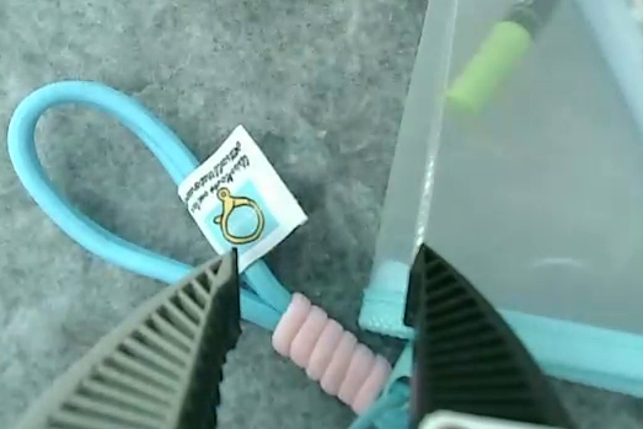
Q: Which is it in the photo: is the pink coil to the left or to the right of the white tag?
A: Right
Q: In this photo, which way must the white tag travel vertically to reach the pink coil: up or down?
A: Down
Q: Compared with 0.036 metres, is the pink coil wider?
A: Nope
